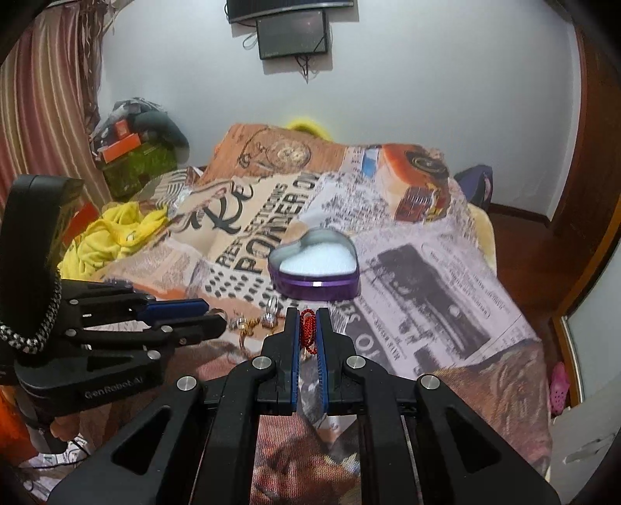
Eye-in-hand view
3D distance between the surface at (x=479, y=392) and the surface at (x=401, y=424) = 16.4 centimeters
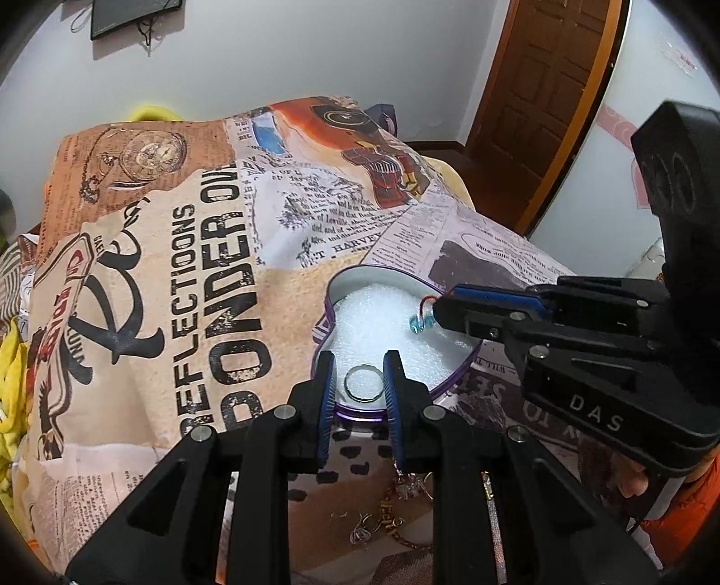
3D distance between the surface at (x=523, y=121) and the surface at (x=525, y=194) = 50.7 centimeters
